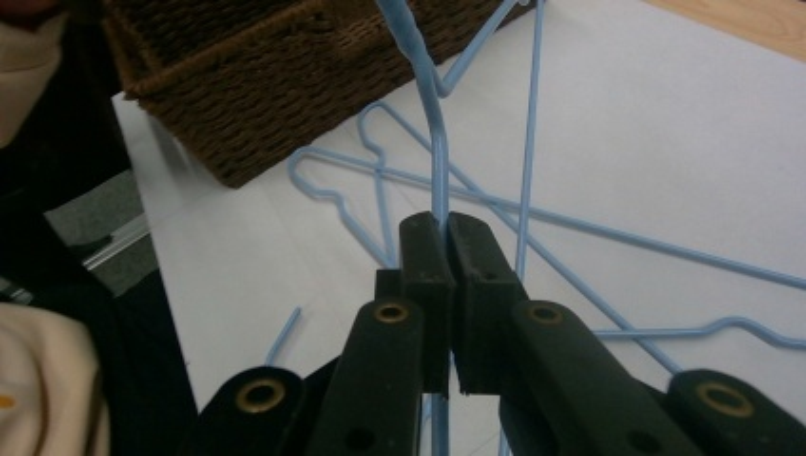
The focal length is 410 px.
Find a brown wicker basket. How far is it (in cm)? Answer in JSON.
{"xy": [249, 71], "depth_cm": 31.0}
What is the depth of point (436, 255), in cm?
8.7
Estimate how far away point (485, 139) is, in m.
0.339
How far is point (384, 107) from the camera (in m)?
0.384
